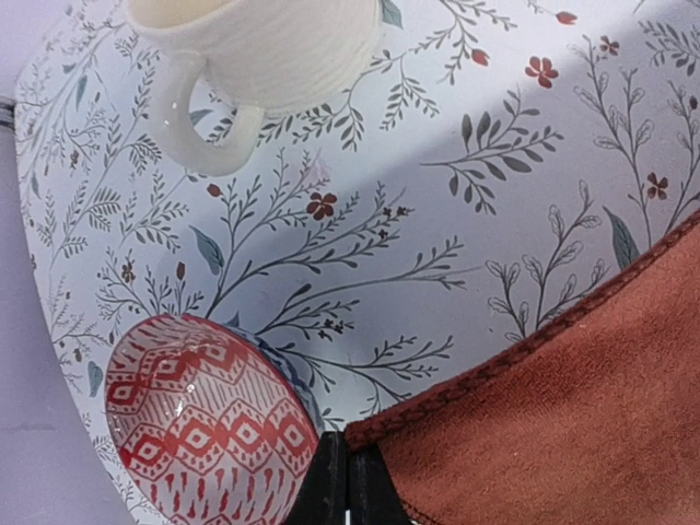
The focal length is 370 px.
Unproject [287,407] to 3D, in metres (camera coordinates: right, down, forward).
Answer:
(-0.029, 0.073, 0.171)

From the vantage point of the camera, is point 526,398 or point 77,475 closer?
point 526,398

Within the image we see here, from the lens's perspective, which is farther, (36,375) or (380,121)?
(36,375)

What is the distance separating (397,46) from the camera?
0.166 m

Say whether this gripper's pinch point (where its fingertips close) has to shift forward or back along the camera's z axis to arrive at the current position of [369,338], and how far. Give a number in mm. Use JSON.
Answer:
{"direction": "forward", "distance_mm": 78}

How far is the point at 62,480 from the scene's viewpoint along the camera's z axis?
0.738 feet

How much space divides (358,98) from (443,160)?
0.052 m

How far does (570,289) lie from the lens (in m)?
0.147

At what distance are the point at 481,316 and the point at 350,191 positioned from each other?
83mm

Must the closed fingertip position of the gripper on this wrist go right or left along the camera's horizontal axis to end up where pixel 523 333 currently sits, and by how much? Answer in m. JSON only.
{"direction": "right", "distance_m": 0.079}

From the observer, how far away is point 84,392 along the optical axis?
0.232 metres

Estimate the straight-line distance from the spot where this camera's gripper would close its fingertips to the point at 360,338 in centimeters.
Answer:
8.1

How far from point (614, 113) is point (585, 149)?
2.7 cm

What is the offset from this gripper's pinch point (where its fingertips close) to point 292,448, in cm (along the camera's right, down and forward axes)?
(-2.7, 4.4, 7.4)

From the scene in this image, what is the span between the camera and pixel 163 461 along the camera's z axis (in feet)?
0.534

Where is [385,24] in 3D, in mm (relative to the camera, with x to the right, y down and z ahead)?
(20, -121, 168)

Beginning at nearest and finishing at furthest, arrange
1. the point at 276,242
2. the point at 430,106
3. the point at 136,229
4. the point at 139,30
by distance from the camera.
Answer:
1. the point at 139,30
2. the point at 430,106
3. the point at 276,242
4. the point at 136,229

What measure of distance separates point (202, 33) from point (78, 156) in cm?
20.3

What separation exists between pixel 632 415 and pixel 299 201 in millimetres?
178

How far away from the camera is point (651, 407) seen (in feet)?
0.345

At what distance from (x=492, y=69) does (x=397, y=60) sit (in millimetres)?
47

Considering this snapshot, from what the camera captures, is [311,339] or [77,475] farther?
[77,475]

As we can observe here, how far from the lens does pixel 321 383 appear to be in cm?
17.8

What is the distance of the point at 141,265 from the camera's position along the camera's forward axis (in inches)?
8.24

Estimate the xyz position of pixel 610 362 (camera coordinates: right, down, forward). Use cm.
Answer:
(9.7, 3.9, 11.0)

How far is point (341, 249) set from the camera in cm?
17.5

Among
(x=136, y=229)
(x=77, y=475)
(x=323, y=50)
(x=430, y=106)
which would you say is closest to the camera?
(x=323, y=50)
